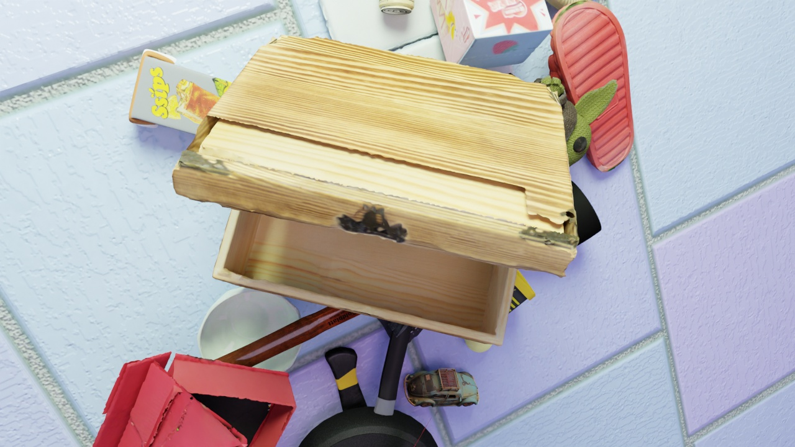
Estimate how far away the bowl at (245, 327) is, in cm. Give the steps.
Endpoints: (198, 344), (300, 344)
True size ≈ 11.9 cm
Size in pixels = 300 − 198 = 102 px
Focal length ≈ 570 px
Distance = focal length × true size ÷ size in pixels = 570 × 11.9 ÷ 102 = 66.5 cm
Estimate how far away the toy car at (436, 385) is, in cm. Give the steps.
Endpoints: (404, 388), (477, 386)
True size ≈ 9.9 cm
Size in pixels = √((477 − 404)² + (388 − 386)²) = 73 px
Distance = focal length × true size ÷ size in pixels = 570 × 9.9 ÷ 73 = 77.3 cm
